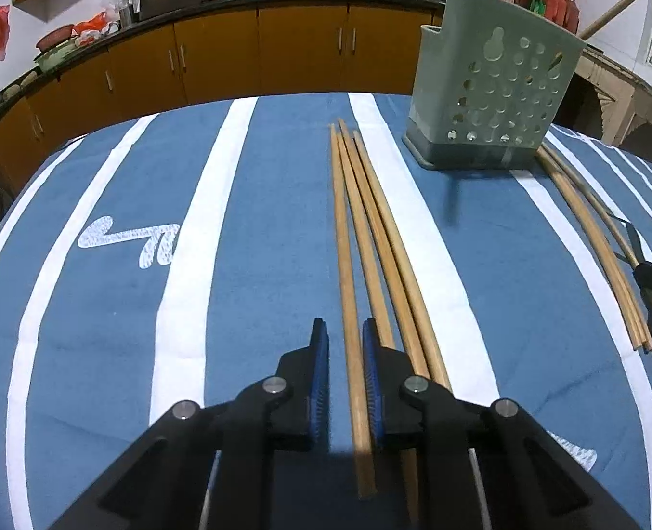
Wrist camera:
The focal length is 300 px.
what depth is the point at x=379, y=273 at
Roughly is fine.
Depth: 6 inches.

Give the depth of the point at x=391, y=383 relative to the camera. Roughly is fine.
It's 3 inches away.

Let me know the depth of the point at x=515, y=396. Roughly is fine.
Estimated at 4 inches.

What distance is the point at x=254, y=47 from the camera at? Roughly is fine.
Around 40 inches.

